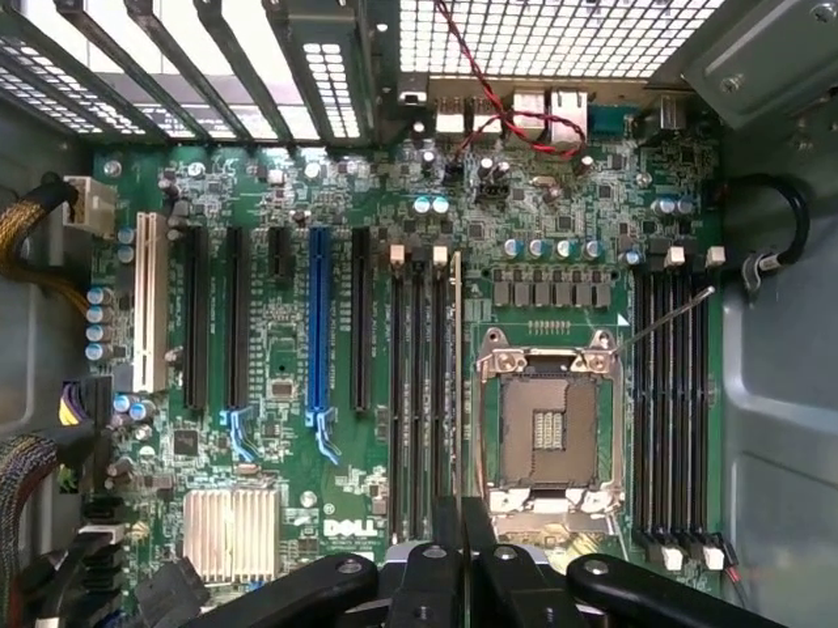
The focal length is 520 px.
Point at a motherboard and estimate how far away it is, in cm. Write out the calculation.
Pixel: (342, 339)
Endpoints: (94, 370), (719, 355)
Apparent size = √((719 - 94)² + (370 - 355)²) = 625 px
Physical size ≈ 32.0 cm
Distance = focal length · physical size / apparent size = 520 · 32.0 / 625 = 26.6 cm
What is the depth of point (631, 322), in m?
0.266
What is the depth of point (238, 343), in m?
0.256
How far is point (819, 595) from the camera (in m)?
0.205
